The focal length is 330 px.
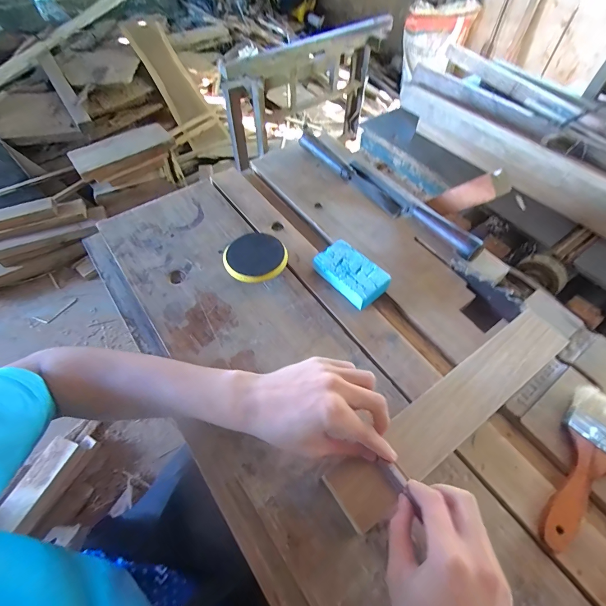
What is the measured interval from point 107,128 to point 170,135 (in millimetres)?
402

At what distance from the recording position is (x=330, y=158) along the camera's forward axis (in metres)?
0.61

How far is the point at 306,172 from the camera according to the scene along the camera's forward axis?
613 mm

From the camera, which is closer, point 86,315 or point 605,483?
point 605,483

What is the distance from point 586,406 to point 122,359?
526 millimetres

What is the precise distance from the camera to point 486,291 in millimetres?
465

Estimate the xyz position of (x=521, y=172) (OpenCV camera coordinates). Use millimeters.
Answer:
(480, -286, 714)

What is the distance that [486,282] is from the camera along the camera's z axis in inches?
18.33

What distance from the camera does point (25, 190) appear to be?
5.321 feet

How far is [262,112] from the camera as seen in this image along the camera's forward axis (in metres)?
1.31

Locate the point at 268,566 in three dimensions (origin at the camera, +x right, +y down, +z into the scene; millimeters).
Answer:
(-33, 257, 317)

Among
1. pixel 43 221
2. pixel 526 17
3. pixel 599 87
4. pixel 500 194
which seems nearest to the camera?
pixel 500 194

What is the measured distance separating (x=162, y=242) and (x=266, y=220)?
0.17 m

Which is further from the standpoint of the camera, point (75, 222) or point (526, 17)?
point (526, 17)

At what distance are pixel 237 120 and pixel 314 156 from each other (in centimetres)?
93.2

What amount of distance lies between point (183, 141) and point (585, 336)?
219.5cm

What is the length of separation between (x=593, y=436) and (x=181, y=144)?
7.455ft

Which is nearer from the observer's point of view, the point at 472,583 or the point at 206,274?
the point at 472,583

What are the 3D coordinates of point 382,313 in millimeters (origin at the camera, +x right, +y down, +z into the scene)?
(115, 15, 472)

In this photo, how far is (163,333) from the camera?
0.43m

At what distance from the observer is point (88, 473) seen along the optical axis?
1.13 meters

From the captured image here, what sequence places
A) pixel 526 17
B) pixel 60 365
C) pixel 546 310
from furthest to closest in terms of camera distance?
pixel 526 17, pixel 546 310, pixel 60 365

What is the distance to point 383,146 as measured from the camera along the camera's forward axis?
0.84 m
